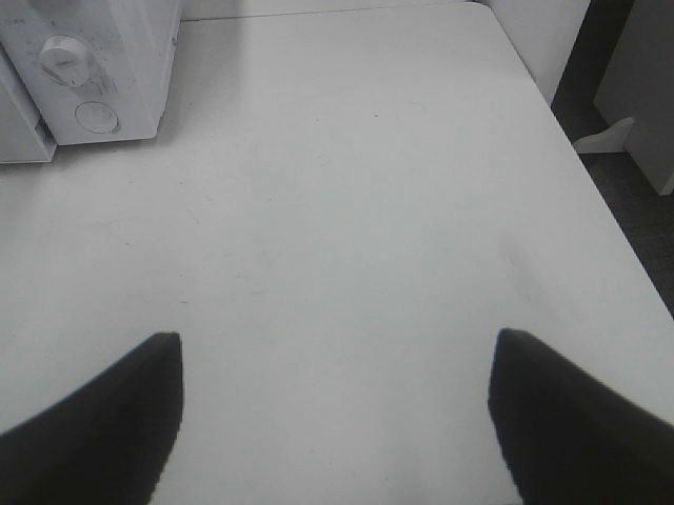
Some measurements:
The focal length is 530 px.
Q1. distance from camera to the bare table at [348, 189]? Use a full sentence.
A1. Measured from the camera, the bare table at [348, 189] is 47.4 centimetres away.

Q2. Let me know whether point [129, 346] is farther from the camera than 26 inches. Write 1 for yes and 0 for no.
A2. 0

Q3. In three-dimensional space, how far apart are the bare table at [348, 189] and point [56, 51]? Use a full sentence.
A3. The real-world distance between the bare table at [348, 189] and point [56, 51] is approximately 25.7 centimetres.

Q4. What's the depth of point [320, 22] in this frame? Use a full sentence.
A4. Point [320, 22] sits 65.9 centimetres from the camera.

